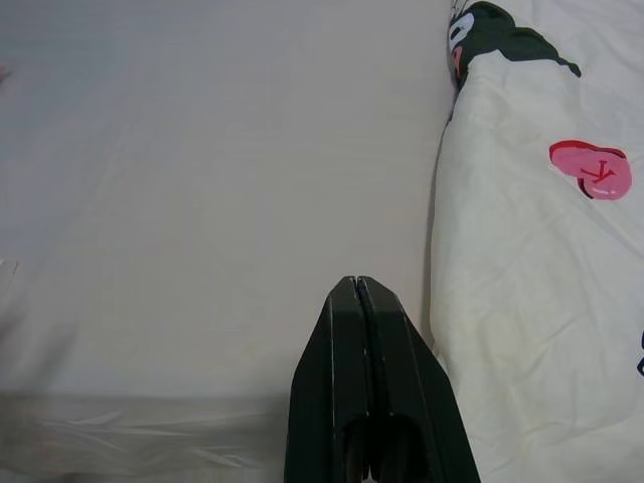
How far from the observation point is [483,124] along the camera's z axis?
389 millimetres

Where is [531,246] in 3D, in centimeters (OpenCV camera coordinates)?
(15.7, 0.7, 31.5)

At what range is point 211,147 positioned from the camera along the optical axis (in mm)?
495

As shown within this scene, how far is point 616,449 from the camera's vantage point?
26.0 centimetres

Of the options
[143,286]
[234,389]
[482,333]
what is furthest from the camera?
[143,286]

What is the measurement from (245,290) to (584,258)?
28.0cm

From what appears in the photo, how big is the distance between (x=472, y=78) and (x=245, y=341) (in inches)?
13.76

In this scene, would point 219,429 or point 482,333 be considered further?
point 219,429

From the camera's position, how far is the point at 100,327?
383mm

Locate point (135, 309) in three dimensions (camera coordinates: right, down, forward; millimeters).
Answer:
(-180, 68, 386)

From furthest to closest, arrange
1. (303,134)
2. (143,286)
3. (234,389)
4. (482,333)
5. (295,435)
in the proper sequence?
(303,134) → (143,286) → (234,389) → (482,333) → (295,435)

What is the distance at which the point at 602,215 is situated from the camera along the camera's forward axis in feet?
1.09

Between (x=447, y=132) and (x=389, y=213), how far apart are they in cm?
10.9

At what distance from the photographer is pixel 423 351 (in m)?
0.08

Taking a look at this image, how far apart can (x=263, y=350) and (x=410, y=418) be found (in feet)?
0.99

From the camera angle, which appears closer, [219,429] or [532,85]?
[219,429]

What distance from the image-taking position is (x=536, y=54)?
1.476 feet

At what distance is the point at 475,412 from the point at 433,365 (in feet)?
0.73

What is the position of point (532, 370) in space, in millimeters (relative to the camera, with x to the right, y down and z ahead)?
(137, 88, 272)

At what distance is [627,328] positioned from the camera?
0.922ft

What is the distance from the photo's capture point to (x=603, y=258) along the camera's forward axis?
309 mm

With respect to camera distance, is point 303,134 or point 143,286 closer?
point 143,286

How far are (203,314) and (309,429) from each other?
33.1cm
